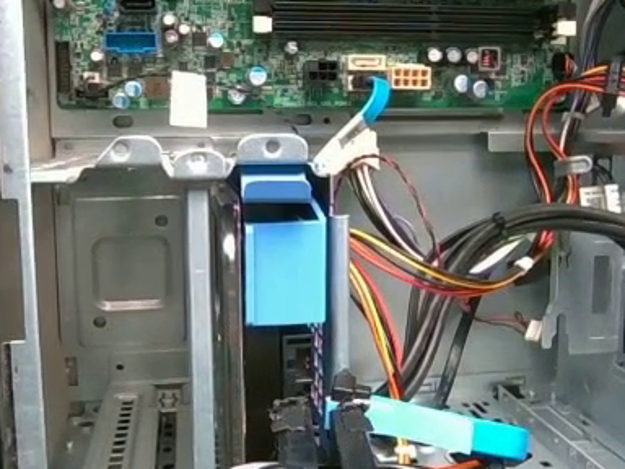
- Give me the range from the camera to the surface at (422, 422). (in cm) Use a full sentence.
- Along the camera's viewing axis, the surface at (422, 422) is 18.8 centimeters out.
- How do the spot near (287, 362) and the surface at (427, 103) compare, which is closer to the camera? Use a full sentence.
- In the comparison between the spot near (287, 362) and the surface at (427, 103), the closer to the camera is the spot near (287, 362).
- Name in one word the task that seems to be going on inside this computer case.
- Disassembly
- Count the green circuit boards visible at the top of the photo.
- There is one green circuit board.
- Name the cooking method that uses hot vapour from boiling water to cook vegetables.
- Steaming
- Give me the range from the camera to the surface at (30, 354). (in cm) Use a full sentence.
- The range from the camera to the surface at (30, 354) is 14.8 centimeters.
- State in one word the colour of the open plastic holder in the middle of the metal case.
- Blue
